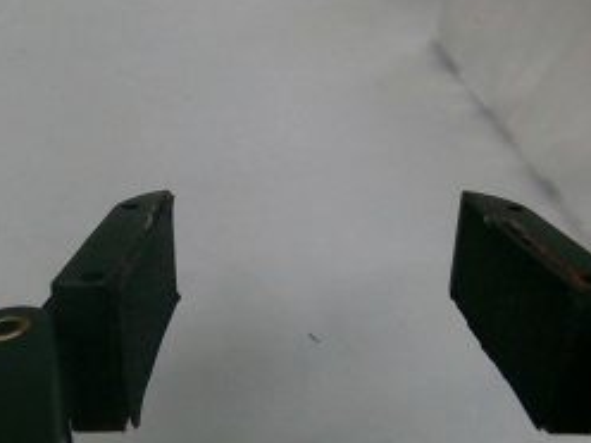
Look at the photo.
hey which is further back, point (x=368, y=434) or point (x=246, y=172) point (x=246, y=172)
In this picture, how far from the camera is point (x=477, y=86), in centimeters? 25.0 centimeters
How far off is point (x=375, y=220) from whoever took this picture, in centimeters? 20.0 centimeters
From this vantage point, how far off is point (x=392, y=53), in centimeters? 26.5 centimeters
Check whether point (x=518, y=422) lies at a greater depth than point (x=103, y=120). Answer yes or no. no
Taking depth into account, what's the distance between point (x=246, y=172) and point (x=518, y=422), in centimeters? 12.5 centimeters
